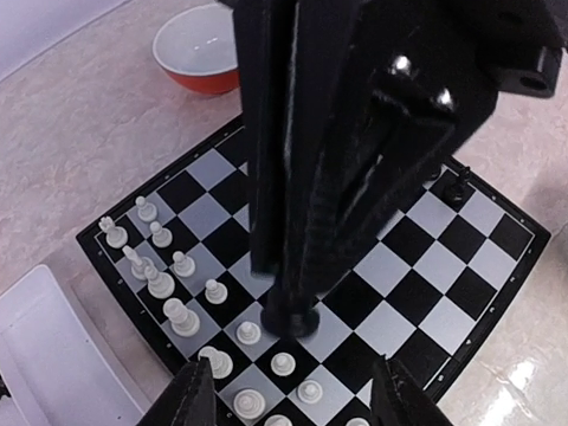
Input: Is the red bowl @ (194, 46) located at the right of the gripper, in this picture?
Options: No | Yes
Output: No
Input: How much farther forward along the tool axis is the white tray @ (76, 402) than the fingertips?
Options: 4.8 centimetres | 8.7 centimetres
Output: 8.7 centimetres
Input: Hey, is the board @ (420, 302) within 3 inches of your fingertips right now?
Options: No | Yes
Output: No
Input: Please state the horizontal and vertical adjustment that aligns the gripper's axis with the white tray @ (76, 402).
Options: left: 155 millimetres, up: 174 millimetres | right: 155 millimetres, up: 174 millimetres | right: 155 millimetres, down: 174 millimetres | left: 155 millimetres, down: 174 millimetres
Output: left: 155 millimetres, down: 174 millimetres
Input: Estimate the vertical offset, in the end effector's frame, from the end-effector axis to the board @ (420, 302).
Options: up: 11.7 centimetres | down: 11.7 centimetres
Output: down: 11.7 centimetres
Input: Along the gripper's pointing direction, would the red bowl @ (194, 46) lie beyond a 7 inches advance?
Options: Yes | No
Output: Yes
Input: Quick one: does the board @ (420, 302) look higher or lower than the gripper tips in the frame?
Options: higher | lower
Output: higher
